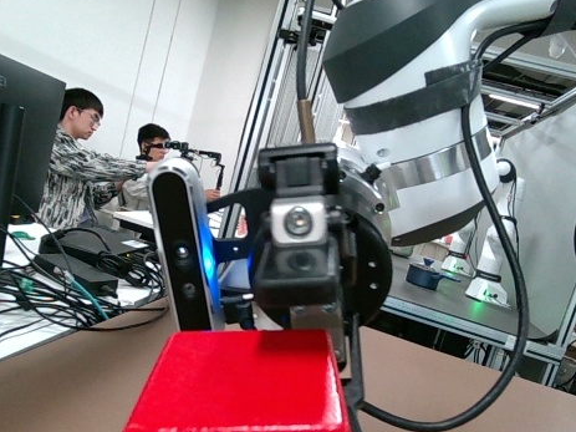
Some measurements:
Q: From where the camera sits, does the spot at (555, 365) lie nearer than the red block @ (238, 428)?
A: nope
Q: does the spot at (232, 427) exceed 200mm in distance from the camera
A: nope
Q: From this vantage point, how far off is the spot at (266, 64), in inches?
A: 50.0in
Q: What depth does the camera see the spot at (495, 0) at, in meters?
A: 0.344m
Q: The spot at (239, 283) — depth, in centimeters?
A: 31.9cm
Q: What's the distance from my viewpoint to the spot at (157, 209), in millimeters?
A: 265mm
